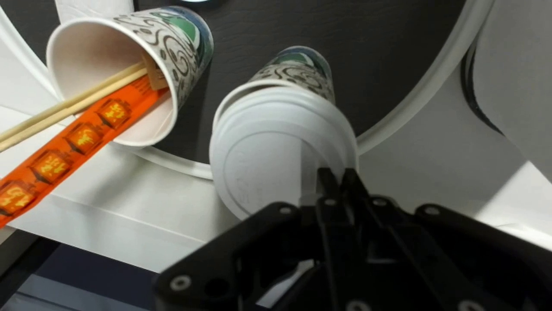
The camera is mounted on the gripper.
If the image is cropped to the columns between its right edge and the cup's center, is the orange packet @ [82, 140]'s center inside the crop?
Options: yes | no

no

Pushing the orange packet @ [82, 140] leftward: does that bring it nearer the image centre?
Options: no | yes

no

